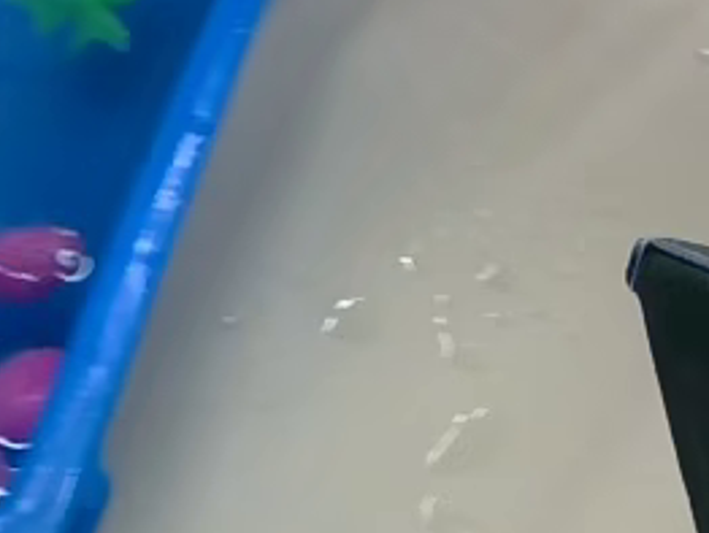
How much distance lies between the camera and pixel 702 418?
3.65 inches

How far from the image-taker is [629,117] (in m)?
0.317

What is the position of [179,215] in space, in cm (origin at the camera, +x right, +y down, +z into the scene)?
(-3.0, -0.9, 17.9)

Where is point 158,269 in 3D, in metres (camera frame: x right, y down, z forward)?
(-0.032, 0.000, 0.173)

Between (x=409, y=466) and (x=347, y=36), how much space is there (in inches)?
4.99

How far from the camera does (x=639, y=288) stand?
106mm

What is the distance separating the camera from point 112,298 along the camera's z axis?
16.5 centimetres

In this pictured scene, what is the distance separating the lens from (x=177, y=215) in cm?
17.8

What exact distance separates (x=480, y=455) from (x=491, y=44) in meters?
0.131

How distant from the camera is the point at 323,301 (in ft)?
0.838

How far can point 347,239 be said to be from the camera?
10.50 inches

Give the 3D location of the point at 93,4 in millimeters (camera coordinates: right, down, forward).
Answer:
(-64, -64, 256)

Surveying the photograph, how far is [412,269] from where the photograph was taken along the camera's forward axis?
26.8cm

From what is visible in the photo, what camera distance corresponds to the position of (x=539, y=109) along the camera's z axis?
0.310m

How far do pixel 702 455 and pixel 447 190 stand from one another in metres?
0.194
